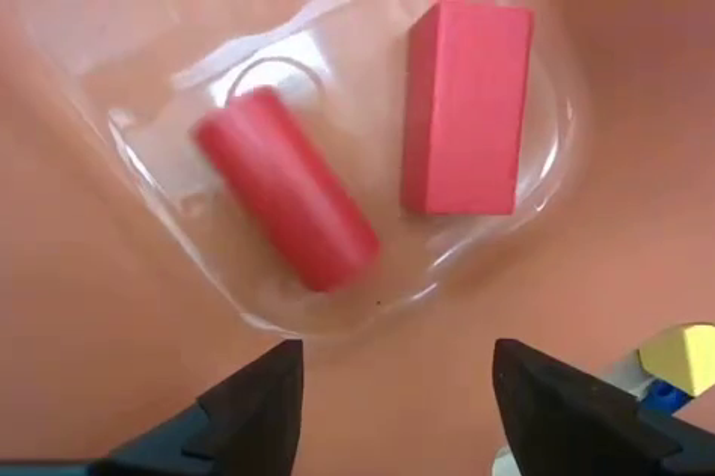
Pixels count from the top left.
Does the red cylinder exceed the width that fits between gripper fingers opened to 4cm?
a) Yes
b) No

b)

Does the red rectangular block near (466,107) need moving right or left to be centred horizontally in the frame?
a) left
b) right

a)

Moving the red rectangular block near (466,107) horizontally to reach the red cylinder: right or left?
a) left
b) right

a)

